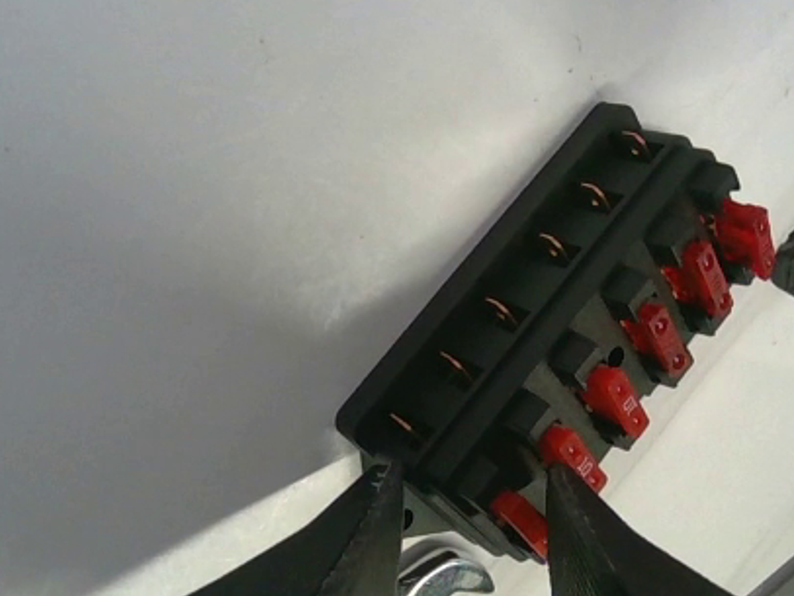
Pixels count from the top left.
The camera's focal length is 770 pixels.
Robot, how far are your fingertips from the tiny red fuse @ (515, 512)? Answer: Around 17 mm to the tiny red fuse @ (515, 512).
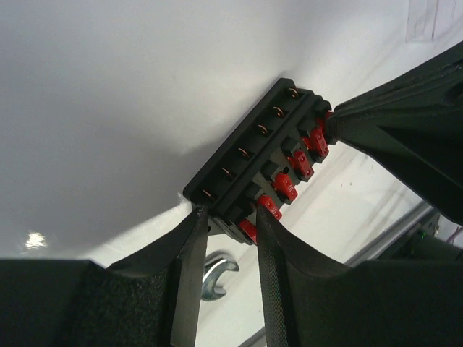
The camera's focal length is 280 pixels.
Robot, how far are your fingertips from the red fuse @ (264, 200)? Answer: Around 24 mm to the red fuse @ (264, 200).
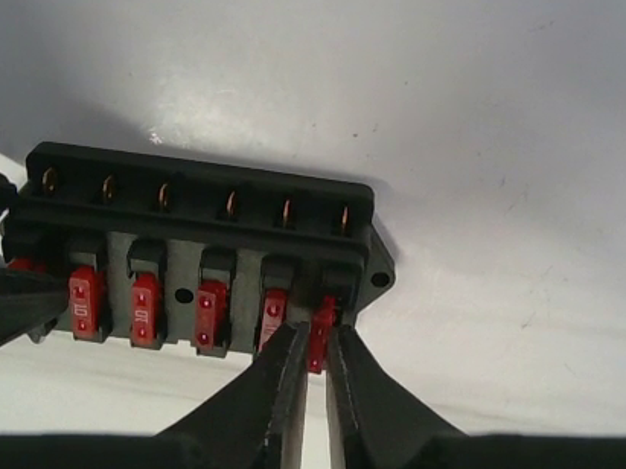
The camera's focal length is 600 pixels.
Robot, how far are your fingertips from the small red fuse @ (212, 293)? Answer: Around 25 mm to the small red fuse @ (212, 293).
